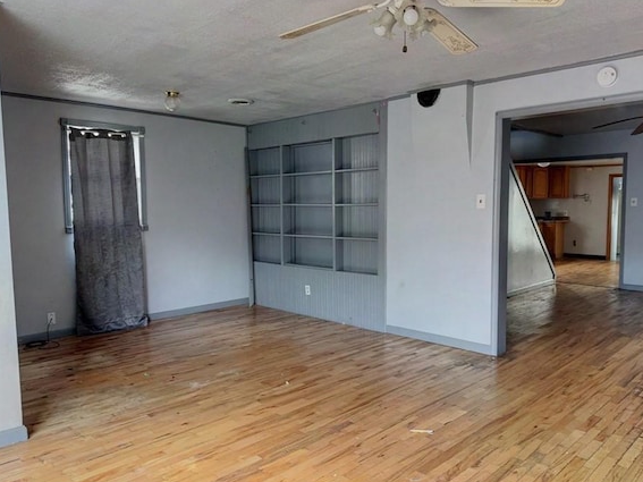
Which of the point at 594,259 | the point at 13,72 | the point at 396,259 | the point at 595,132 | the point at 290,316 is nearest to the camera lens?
the point at 13,72

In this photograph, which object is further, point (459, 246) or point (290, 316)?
point (290, 316)

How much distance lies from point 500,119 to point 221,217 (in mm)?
3647

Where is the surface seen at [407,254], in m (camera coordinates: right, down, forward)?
(0.87, 0.14, 4.72)

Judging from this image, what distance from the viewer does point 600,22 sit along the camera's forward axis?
105 inches

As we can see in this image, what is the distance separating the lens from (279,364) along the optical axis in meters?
3.98

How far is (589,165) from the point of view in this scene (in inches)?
422

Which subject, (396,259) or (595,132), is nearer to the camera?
(396,259)

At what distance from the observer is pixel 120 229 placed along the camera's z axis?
17.2 feet

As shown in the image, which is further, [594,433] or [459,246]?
[459,246]

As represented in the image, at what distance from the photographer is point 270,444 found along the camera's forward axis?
264cm

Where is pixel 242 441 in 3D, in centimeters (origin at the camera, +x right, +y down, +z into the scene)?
(-45, 114, 268)

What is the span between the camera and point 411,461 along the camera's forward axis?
243 centimetres

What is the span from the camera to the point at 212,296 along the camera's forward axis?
20.1 feet

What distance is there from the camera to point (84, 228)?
16.4 feet

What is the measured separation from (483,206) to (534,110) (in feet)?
2.90

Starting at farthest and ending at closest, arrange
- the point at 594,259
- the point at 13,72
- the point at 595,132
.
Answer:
the point at 594,259, the point at 595,132, the point at 13,72

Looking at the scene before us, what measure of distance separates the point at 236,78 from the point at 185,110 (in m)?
1.62

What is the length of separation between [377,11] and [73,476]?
114 inches

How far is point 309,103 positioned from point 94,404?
11.2 feet

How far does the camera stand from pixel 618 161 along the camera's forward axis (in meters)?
10.0

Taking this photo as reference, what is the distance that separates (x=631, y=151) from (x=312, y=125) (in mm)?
5130

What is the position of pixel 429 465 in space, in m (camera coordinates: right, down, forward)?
(0.55, 1.15, 2.38)
